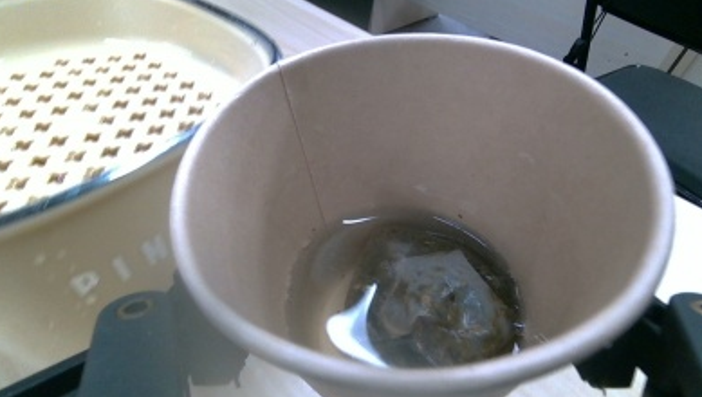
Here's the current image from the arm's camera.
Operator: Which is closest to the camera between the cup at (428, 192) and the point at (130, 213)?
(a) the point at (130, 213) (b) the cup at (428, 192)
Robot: a
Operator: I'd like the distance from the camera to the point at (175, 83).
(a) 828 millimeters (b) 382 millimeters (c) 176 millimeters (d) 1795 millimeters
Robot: c
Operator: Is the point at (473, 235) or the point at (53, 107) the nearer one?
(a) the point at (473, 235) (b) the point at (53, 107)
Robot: a
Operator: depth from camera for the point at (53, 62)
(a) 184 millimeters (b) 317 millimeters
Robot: a
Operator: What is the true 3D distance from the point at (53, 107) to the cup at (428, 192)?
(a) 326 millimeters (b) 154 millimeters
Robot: b
